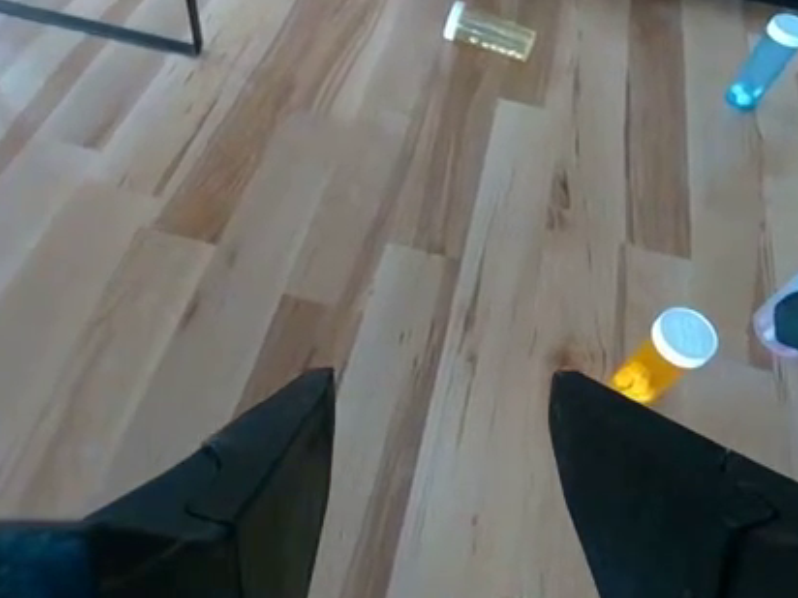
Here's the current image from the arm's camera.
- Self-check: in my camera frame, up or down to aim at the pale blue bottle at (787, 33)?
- Up
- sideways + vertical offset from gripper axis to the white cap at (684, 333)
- 11.3 centimeters right and 5.4 centimeters down
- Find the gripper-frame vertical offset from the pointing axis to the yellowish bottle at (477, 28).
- 8.0 centimeters up
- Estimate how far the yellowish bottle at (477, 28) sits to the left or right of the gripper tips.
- 4.6 centimeters right
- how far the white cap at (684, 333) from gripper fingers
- 19.6 centimeters
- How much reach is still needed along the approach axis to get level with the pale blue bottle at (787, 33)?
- 33.7 centimeters
